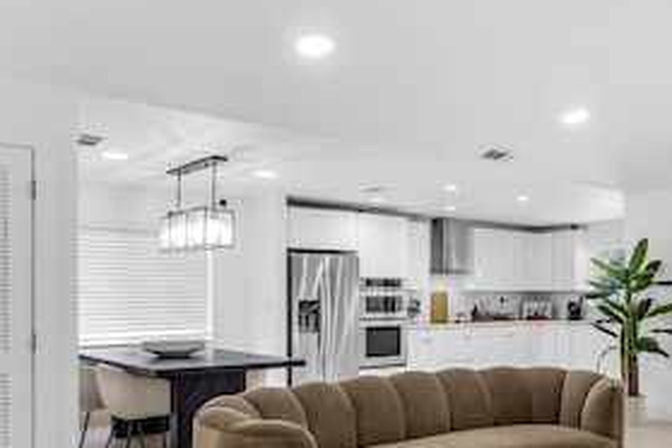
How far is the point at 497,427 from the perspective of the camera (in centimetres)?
450

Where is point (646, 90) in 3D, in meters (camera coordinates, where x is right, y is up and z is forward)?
(2.00, 0.86, 4.88)

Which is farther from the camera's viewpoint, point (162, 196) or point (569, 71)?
point (162, 196)

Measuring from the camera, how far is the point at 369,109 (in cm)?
486

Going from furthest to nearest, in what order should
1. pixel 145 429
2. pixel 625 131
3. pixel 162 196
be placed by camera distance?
pixel 162 196 → pixel 145 429 → pixel 625 131

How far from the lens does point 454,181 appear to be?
7.09 m

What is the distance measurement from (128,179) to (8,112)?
122 inches

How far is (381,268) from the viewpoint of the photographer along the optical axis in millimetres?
8627

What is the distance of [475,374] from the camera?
4.66 metres

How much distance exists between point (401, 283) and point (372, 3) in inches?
211

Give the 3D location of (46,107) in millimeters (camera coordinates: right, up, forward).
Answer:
(-1434, 576, 4318)

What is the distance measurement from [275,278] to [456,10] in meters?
4.45

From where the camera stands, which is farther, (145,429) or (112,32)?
(145,429)

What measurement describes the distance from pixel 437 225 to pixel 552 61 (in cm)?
521

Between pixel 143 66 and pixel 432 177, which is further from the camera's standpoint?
pixel 432 177

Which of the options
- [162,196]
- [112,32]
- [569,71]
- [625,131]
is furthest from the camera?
[162,196]

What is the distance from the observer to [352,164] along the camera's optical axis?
6326mm

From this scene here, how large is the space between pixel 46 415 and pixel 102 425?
3487mm

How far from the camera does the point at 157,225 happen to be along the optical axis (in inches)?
309

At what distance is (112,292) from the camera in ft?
25.2

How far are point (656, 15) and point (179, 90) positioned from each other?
8.30ft

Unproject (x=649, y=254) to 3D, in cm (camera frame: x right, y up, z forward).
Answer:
(298, -28, 710)

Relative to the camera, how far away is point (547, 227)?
10.3 m
